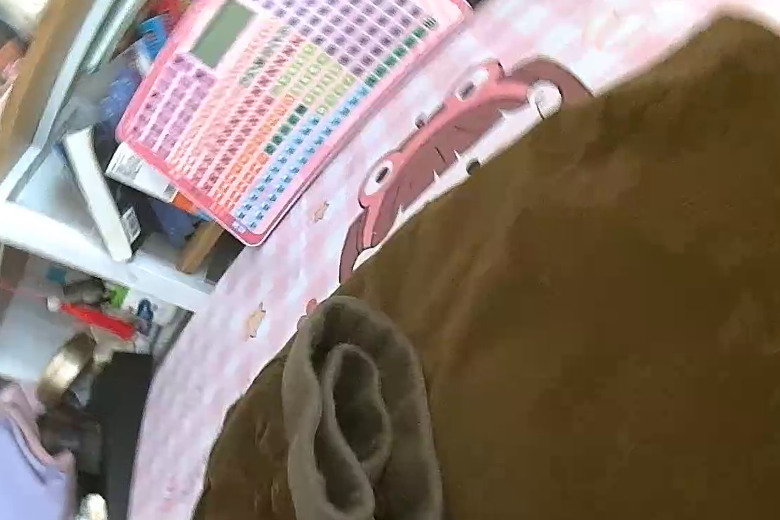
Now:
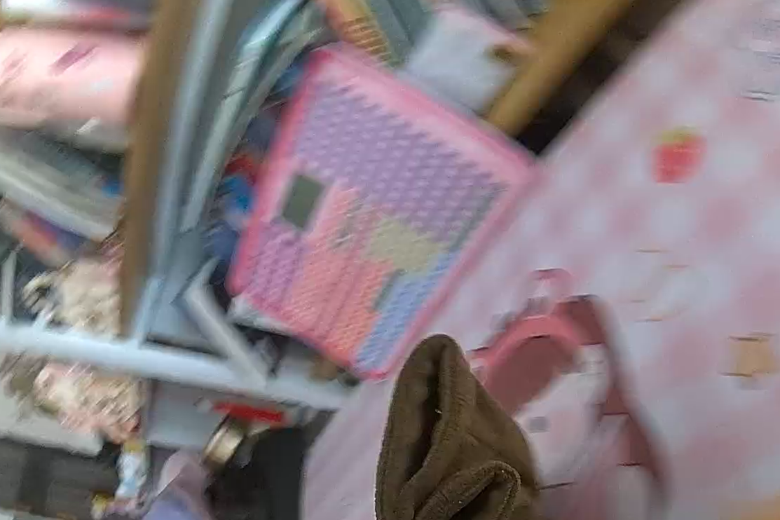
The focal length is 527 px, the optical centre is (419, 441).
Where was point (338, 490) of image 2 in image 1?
[188, 382]
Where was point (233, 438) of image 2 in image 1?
[75, 363]
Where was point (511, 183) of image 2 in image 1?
[442, 21]
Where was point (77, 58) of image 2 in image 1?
out of view
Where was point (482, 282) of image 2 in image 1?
[399, 103]
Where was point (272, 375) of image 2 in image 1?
[133, 251]
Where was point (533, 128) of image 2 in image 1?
out of view
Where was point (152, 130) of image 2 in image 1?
out of view
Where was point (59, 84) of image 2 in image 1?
out of view
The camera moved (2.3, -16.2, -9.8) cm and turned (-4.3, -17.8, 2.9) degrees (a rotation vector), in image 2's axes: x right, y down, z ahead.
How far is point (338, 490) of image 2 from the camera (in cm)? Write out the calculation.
In image 1: (188, 382)
Lens distortion: too large to triangulate
Depth by eye ≈ 67.7 cm
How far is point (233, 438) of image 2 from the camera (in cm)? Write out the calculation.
In image 1: (75, 363)
Lens distortion: too large to triangulate
Depth by eye ≈ 94.4 cm
